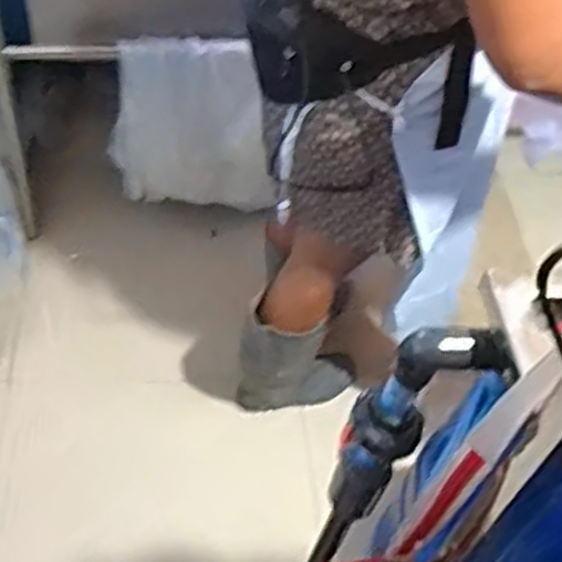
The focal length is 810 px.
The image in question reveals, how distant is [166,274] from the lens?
1773 mm

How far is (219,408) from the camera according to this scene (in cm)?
162.3

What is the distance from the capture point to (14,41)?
137.7 centimetres

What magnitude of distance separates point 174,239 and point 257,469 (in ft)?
1.83

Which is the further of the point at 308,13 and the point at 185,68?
the point at 185,68

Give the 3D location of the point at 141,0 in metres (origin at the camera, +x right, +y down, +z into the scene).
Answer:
(-0.261, -0.524, 1.442)

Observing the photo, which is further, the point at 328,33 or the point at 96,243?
the point at 96,243

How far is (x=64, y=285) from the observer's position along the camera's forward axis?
169.7 centimetres

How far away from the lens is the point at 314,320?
4.376 ft

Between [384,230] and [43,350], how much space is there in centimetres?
80.6

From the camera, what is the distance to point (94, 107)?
1914 mm

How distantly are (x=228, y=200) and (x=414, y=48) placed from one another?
0.86 m

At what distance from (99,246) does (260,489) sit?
643 millimetres

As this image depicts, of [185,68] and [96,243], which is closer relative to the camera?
[185,68]

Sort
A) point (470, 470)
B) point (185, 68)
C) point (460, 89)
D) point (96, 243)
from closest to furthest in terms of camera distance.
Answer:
point (470, 470) < point (460, 89) < point (185, 68) < point (96, 243)

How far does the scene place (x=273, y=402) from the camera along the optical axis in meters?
1.63

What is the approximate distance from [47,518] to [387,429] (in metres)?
0.93

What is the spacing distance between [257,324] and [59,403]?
17.89 inches

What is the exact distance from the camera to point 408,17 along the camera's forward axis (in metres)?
0.86

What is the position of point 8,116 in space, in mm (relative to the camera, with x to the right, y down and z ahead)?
(-541, -324, 1538)

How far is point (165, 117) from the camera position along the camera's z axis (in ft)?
4.91

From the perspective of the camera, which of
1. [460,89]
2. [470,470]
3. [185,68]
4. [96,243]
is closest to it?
[470,470]

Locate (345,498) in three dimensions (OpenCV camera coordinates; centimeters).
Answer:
(6.0, 20.5, 81.8)
